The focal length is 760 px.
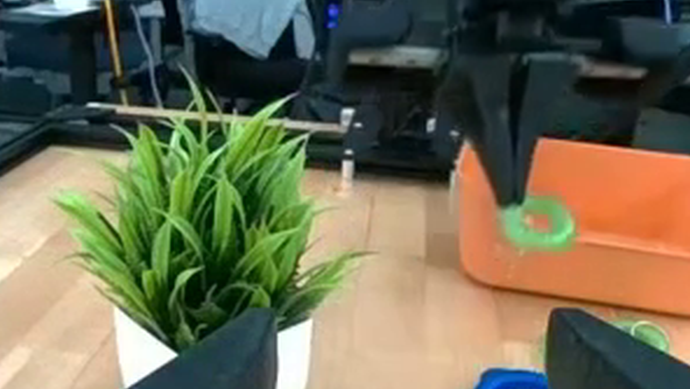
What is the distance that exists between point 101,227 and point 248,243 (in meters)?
0.065

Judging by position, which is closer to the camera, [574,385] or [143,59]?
[574,385]

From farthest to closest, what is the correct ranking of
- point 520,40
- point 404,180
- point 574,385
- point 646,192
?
point 404,180
point 646,192
point 520,40
point 574,385

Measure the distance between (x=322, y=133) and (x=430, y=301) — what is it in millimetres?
344

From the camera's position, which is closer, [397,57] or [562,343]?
[562,343]

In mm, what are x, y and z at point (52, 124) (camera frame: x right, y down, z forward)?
(-301, -72, 780)

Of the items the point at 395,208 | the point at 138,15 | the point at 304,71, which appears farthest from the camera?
the point at 304,71

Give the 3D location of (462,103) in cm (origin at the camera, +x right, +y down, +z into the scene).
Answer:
(6.5, -5.0, 42.1)

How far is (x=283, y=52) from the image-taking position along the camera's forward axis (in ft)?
5.126

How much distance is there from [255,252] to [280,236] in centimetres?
1.3

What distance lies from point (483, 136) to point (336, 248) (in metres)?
0.212

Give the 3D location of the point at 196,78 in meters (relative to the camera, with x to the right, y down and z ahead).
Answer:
(-0.291, -0.228, 1.493)

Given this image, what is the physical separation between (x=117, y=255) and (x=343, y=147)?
0.475 metres

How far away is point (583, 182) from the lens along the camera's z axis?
62.6cm

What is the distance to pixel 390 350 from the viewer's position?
451 millimetres

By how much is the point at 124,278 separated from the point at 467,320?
25.6 centimetres

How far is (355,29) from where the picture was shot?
1.278 feet

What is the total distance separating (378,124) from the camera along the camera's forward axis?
0.787 metres

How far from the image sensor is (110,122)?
0.796 m

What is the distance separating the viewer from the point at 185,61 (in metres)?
1.460

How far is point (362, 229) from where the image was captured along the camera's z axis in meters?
0.626

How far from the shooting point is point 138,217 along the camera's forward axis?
0.313m

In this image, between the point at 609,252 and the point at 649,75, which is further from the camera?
the point at 609,252
